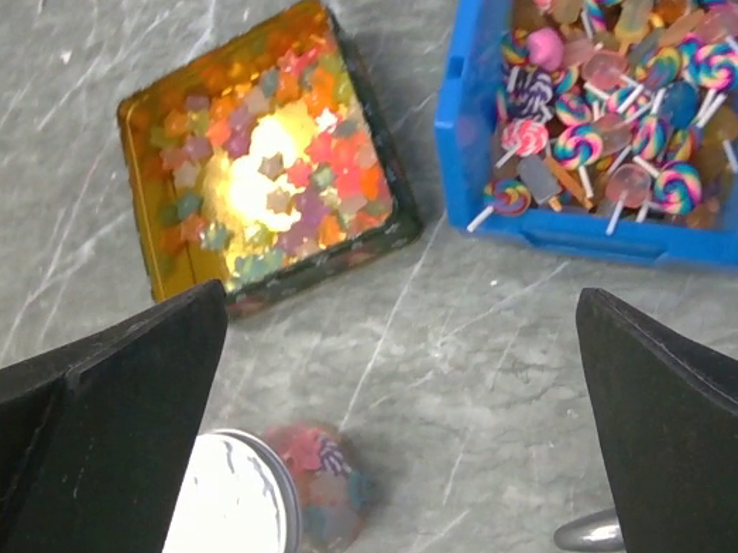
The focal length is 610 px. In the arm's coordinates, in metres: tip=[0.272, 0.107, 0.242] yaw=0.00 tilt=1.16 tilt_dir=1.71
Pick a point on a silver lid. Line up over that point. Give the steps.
Silver lid: pixel (233, 524)
Spot straight below the gripper: (536, 352)
Error right in the image ≈ -0.131 m
Error up in the image ≈ -0.082 m
Image right, in the arm's axes = (cos(yaw), sin(yaw)) = (cos(0.00), sin(0.00)) = (1.000, 0.000)
Image up, in the arm's axes = (-sin(yaw), cos(yaw)) = (0.000, 1.000)
Move = error right × image right + error up × image up = -0.131 × (1.000, 0.000) + (-0.082) × (0.000, 1.000) = (-0.131, -0.082) m
New position = tip + move = (0.272, 0.107) + (-0.131, -0.082) = (0.141, 0.025) m
Length of the move = √((-0.131)² + (-0.082)²) = 0.155 m
Lined up to begin with (within 0.02 m)? 0.155 ≥ 0.02, so no
